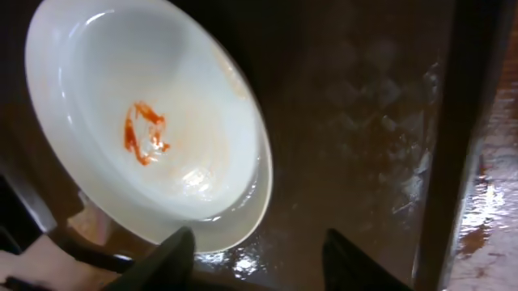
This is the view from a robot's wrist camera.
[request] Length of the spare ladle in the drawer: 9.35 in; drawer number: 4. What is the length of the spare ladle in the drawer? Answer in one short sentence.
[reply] The spare ladle is 9.35 in long.
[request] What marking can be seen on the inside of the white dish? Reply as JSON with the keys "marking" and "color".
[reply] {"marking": "smear", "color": "reddish-orange"}
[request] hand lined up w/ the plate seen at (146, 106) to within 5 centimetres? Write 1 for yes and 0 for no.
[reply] 0
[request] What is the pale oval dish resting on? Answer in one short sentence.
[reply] It is resting on a dark, shiny surface.
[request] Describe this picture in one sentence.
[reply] A pale oval dish with a reddish-orange smear inside it sits on a dark, shiny surface, with blurry dark gripper fingers at the bottom edge.
